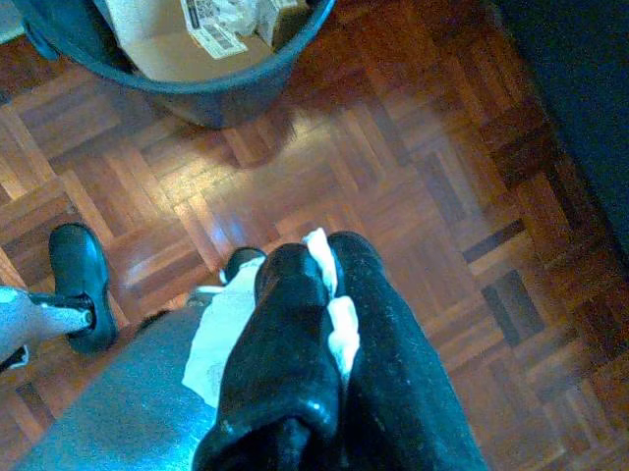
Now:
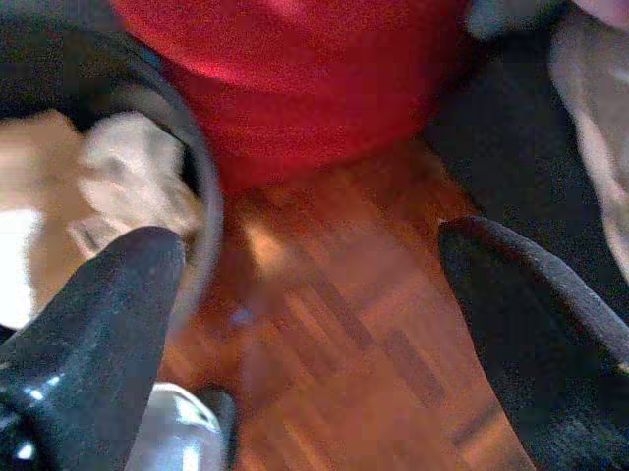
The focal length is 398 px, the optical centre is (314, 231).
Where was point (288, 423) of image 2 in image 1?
[329, 217]
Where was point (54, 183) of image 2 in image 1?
out of view
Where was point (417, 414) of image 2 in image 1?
[437, 228]
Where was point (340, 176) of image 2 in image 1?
[408, 3]
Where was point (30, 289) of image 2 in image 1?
[145, 31]
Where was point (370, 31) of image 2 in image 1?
out of view
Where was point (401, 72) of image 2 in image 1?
out of view
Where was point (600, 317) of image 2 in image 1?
on the gripper
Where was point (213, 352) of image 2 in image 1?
[273, 148]
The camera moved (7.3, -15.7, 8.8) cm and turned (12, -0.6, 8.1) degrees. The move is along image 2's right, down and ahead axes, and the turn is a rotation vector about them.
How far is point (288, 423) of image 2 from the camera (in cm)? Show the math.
Match in image 1: (329, 217)
Lens distortion: small
Without the rotation = (329, 217) rotated by (-12, 0.6, -8.1) degrees = (337, 298)
Parallax in y = 298 - 423 = -125 px
Pixels from centre = 298 - 231 = 67 px
Depth = (focal length * move down - pixels from centre * move ahead) / parallax = (398 * (-15.7) - 67 * 8.8) / (-125) = (-6248.6 - 589.6) / (-125) = -6838.2 / (-125) = 54.7 cm
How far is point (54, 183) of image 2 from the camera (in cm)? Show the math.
Match in image 1: out of view, so can't triangulate
Depth: about 40.2 cm
